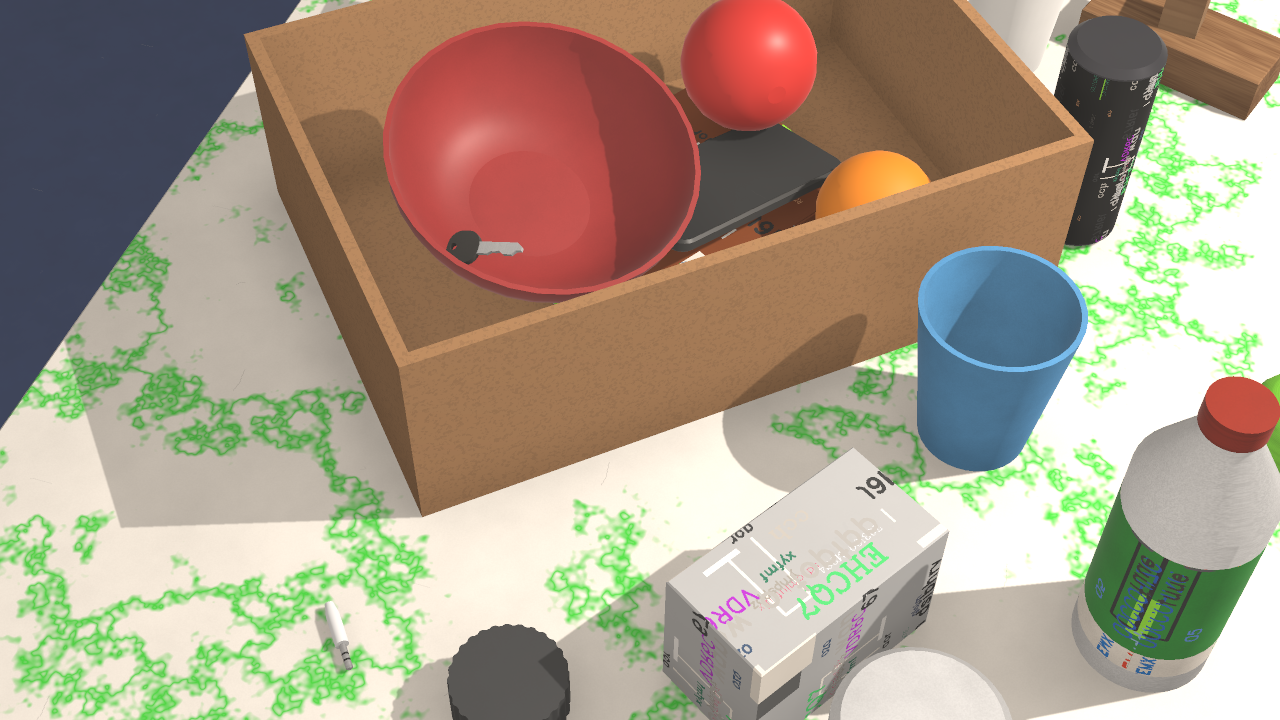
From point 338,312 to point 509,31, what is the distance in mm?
179

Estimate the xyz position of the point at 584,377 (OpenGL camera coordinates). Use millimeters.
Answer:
(-28, -9, -839)

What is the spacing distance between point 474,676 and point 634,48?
0.438 m

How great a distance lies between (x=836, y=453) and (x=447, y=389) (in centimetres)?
22.0

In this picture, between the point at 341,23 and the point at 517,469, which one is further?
the point at 341,23

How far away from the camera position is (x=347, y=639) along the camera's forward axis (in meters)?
0.814

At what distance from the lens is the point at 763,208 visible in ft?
3.117

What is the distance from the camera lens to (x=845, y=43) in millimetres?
1093

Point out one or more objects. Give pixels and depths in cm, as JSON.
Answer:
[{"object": "bowl", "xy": [541, 159], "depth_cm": 94.1}, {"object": "plug", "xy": [338, 632], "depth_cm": 81.4}]

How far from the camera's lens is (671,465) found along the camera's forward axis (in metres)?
0.889

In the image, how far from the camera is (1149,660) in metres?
0.783

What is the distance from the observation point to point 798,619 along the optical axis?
0.736 meters

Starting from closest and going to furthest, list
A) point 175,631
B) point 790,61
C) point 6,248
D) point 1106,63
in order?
point 175,631 → point 1106,63 → point 790,61 → point 6,248

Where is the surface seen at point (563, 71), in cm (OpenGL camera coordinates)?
(-4.3, 16.0, -93.8)

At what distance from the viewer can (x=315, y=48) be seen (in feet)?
3.098

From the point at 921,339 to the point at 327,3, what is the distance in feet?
1.677

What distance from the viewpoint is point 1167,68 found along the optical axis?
1.076m

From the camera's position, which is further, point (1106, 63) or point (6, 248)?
point (6, 248)
